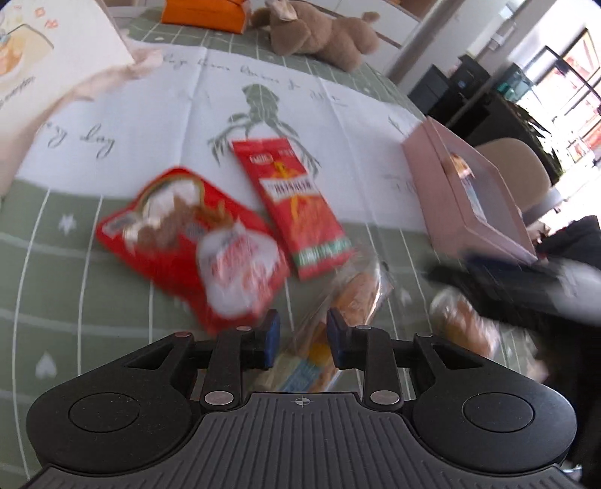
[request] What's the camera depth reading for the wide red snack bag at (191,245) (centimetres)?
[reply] 16.1 centimeters
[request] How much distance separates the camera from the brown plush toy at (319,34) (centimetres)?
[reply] 38.2 centimeters
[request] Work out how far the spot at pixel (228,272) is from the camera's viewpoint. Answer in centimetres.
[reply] 16.6 centimeters
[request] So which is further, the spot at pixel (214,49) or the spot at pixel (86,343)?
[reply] the spot at pixel (214,49)
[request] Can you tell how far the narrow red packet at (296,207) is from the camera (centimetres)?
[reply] 22.5 centimeters
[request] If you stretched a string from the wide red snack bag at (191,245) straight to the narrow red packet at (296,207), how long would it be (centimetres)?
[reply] 9.4 centimeters
